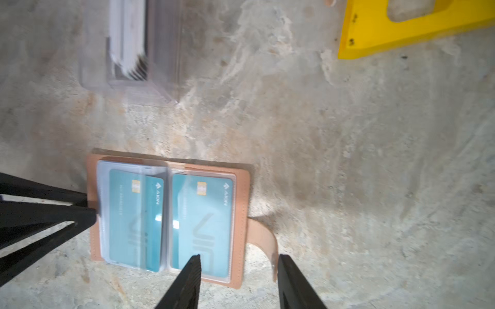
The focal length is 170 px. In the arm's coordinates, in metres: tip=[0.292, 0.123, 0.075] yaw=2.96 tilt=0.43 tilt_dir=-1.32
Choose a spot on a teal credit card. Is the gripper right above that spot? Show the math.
Teal credit card: at (136, 191)
Going straight down, the gripper lands at: (250, 220)
Offset right in the picture ~ -0.106 m
Offset up in the picture ~ 0.023 m
Picture right, in the arm's axes = (cos(yaw), sin(yaw)) = (cos(2.96), sin(2.96)) = (-0.984, 0.181)
Picture up, in the arm's axes = (-sin(yaw), cos(yaw)) = (-0.181, -0.984)
Move = offset right * picture right + offset up * picture up = -0.106 * (-0.984, 0.181) + 0.023 * (-0.181, -0.984) = (0.100, -0.042) m
Target = tip + move = (0.292, 0.123) + (0.100, -0.042) = (0.392, 0.081) m
Length of the move = sqrt(0.100**2 + (-0.042)**2) = 0.108 m
Lined up (within 0.02 m)? 0.108 >= 0.02, so no
